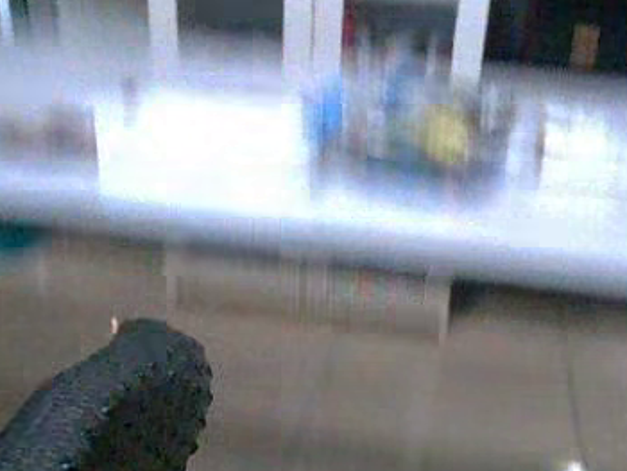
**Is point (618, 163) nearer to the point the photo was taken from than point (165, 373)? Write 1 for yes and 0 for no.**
0

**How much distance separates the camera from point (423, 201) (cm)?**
45.7

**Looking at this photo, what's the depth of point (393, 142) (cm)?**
50.3

